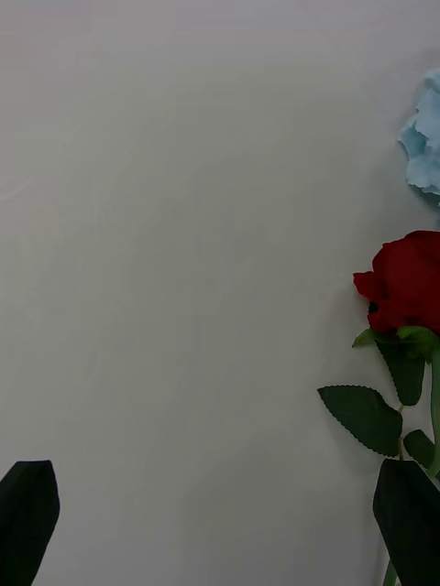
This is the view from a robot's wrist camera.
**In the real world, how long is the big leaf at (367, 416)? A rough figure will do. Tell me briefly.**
Physically, the big leaf at (367, 416) is about 5 cm in length.

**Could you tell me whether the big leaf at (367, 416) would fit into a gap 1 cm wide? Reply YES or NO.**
NO

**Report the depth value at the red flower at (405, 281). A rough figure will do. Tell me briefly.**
The distance from the camera to the red flower at (405, 281) is 18 cm.

